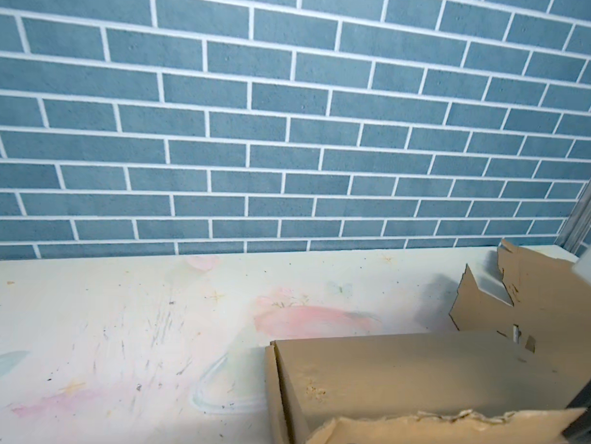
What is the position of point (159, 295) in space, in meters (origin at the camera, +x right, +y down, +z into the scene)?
(-0.194, 0.101, 0.453)

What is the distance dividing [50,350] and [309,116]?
0.464m

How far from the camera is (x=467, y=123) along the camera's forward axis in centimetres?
62.4

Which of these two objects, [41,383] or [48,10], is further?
[48,10]

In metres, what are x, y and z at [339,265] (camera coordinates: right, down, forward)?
(0.077, 0.078, 0.575)

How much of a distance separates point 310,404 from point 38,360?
1.031ft

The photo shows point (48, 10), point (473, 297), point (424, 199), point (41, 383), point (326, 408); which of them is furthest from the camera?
point (424, 199)

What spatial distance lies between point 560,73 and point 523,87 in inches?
2.85

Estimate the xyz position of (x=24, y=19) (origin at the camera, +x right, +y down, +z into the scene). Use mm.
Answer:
(-329, -226, 431)

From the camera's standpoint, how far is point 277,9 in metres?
0.489

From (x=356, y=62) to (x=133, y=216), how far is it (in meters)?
0.425

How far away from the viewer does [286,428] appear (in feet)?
0.801

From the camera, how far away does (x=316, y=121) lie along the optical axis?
56.0 centimetres

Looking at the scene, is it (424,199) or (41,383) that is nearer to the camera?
(41,383)

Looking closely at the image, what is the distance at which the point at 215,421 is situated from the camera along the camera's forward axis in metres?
0.296

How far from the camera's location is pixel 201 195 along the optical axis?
56.3 cm

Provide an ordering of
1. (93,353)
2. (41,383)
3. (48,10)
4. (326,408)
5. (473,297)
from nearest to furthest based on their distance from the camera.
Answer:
(326,408)
(41,383)
(93,353)
(48,10)
(473,297)

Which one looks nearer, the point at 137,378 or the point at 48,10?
the point at 137,378

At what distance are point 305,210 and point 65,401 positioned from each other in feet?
1.448

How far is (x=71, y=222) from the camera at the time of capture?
531 millimetres

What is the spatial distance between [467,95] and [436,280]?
30.4 centimetres

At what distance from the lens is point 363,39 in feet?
1.735

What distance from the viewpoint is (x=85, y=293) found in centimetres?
44.5
